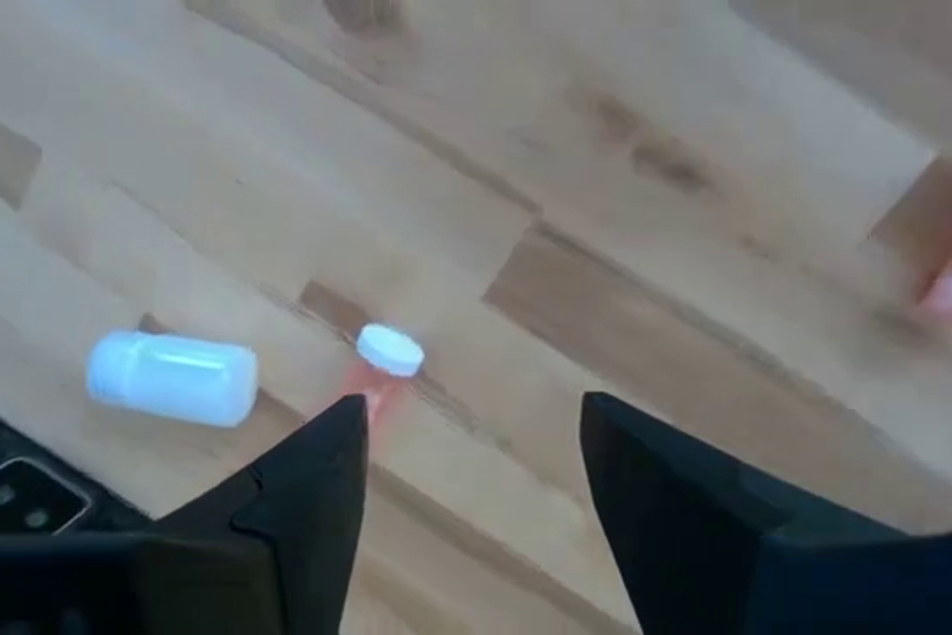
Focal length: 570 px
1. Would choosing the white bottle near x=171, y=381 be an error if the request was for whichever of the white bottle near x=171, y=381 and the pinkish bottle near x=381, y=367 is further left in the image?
no
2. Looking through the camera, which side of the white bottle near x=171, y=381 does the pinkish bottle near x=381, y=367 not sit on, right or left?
left
